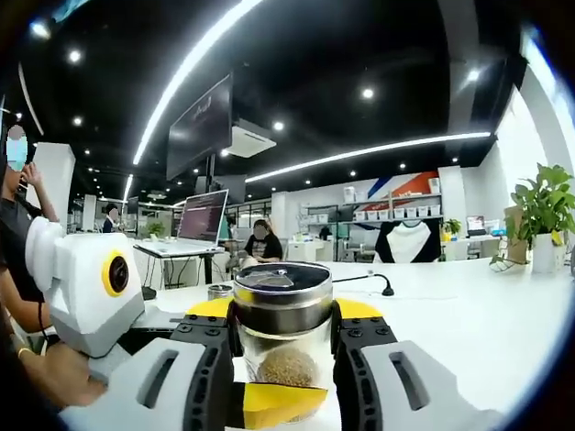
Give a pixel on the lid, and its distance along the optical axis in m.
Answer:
[282,292], 0.083 m

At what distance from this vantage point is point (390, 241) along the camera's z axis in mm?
1138

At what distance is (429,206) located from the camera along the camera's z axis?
3.78 metres

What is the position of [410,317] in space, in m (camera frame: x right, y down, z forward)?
(0.253, 0.210, 0.298)

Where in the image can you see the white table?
[469,305]

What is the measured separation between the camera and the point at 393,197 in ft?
14.93

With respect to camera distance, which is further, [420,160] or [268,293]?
[420,160]

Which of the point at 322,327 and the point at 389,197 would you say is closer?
the point at 322,327

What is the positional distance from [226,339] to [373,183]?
19.243 feet

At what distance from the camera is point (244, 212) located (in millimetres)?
6094

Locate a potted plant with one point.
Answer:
(543, 214)

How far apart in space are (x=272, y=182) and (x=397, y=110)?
4.14m

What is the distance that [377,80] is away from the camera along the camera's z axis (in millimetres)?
2028

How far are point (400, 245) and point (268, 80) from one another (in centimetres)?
255.7

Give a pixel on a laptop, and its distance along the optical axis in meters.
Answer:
[202,218], 0.803 meters

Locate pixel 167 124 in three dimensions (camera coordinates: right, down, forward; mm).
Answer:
(-2234, -1702, 2813)

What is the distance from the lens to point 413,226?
3.437ft

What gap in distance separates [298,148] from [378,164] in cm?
247.6

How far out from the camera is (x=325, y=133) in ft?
11.91

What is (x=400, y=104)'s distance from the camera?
2456 mm

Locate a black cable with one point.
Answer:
(364, 278)

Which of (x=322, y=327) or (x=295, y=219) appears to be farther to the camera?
(x=295, y=219)
